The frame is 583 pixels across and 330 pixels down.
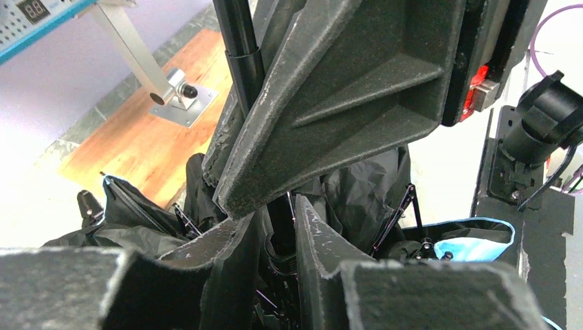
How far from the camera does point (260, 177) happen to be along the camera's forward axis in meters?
0.093

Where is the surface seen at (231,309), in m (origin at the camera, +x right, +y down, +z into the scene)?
(-0.016, 0.038, 0.079)

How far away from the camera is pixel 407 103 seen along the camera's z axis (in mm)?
105

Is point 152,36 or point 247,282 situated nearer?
point 247,282

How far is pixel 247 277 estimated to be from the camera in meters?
0.104

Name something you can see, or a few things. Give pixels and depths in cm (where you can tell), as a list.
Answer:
- black ring-shaped runner (280, 253)
- small metal bracket (175, 93): 51.2 cm

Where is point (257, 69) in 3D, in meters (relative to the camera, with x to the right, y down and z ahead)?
(-0.009, -0.027, 0.082)

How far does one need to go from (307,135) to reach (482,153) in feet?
1.663

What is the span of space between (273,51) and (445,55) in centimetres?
5.0

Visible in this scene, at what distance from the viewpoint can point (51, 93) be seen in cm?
52.4

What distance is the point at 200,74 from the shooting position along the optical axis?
614 millimetres

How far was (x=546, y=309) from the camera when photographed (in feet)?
1.178

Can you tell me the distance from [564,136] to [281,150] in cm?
44.9

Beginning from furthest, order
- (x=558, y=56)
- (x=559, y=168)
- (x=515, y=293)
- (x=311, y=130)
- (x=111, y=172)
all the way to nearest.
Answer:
(x=558, y=56)
(x=111, y=172)
(x=559, y=168)
(x=311, y=130)
(x=515, y=293)

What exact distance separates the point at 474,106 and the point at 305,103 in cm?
5.9

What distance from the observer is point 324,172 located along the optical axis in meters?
0.105

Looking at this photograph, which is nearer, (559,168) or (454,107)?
(454,107)

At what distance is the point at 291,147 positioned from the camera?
9.3cm
